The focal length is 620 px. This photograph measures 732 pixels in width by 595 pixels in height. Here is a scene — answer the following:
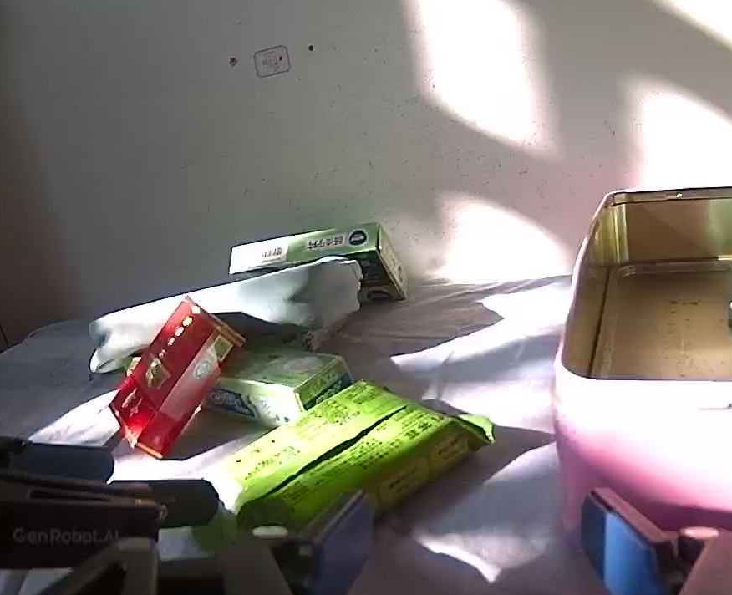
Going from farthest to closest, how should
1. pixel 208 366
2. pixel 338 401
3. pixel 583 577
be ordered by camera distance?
pixel 208 366 > pixel 338 401 > pixel 583 577

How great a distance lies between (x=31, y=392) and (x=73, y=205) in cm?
23.8

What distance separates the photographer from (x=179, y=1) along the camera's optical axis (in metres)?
0.52

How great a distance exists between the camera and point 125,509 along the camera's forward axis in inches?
6.63

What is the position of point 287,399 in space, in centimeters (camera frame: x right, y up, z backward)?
(-4.1, -5.2, -32.1)

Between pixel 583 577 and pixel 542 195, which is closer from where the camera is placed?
pixel 583 577

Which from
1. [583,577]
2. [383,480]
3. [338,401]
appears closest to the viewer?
[583,577]

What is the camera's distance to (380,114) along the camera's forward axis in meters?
0.50

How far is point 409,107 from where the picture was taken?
0.49 m

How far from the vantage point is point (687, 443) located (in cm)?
16.1

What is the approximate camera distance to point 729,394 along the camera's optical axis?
151 mm

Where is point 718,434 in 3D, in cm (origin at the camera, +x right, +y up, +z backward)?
(10.1, -3.9, -15.5)

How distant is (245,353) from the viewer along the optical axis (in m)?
0.38

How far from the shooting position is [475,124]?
47.5 centimetres

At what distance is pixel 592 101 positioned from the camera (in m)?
0.43

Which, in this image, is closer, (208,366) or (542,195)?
(208,366)

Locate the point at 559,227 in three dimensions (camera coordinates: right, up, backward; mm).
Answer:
(153, 58, -481)

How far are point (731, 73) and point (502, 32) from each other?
176 mm

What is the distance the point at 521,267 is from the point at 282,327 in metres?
0.22

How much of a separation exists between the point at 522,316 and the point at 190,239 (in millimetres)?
356

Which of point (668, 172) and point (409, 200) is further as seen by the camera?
point (409, 200)

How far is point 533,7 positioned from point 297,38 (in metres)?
0.20

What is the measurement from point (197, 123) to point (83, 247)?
228 mm
